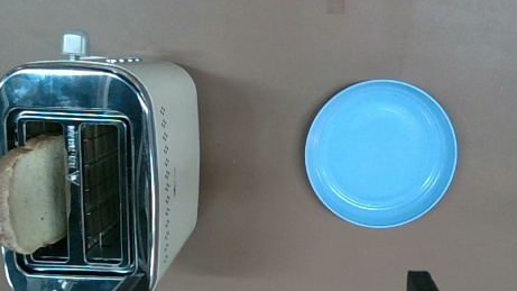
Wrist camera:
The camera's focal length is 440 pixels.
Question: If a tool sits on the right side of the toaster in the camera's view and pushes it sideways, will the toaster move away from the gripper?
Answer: Yes.

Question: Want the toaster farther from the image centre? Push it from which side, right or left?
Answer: Right.

